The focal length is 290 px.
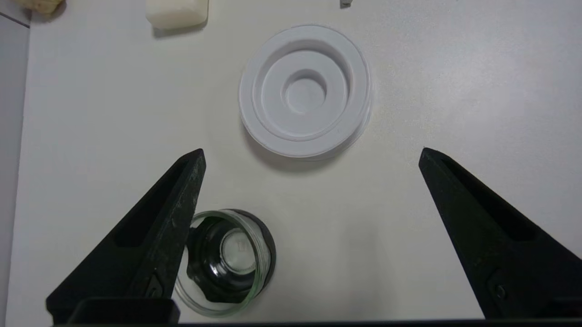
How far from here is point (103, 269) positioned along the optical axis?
0.221 feet

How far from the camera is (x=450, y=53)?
22.3 centimetres

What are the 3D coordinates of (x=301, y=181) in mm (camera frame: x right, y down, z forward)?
(10, 14, 250)

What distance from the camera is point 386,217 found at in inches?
8.97

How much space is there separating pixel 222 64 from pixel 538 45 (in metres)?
0.255

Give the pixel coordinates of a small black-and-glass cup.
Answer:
(227,261)

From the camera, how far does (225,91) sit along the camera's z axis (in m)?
0.280

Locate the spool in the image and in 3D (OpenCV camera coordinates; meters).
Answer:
(305, 91), at (0.012, -0.060, 0.239)

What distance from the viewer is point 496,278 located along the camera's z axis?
78 mm

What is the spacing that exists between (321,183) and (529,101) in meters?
0.161

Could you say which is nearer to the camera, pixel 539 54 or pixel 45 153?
pixel 539 54

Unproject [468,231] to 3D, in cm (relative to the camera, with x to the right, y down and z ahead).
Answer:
(5.5, 2.0, 9.0)

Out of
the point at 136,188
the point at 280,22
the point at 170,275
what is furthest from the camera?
the point at 136,188

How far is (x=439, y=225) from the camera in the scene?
216mm

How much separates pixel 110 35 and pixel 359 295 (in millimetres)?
377

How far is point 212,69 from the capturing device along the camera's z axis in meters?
0.286

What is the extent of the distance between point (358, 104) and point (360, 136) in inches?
1.48

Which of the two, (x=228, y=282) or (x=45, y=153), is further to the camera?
(x=45, y=153)

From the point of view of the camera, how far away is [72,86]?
34.6cm
